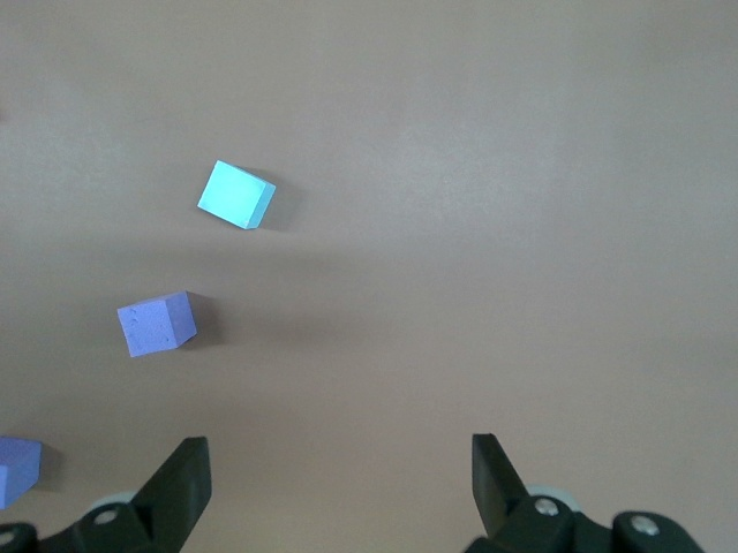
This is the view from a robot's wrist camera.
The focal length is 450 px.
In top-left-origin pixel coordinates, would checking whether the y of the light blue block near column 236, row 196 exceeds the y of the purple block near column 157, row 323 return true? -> no
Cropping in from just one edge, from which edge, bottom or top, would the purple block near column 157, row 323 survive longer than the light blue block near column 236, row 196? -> top
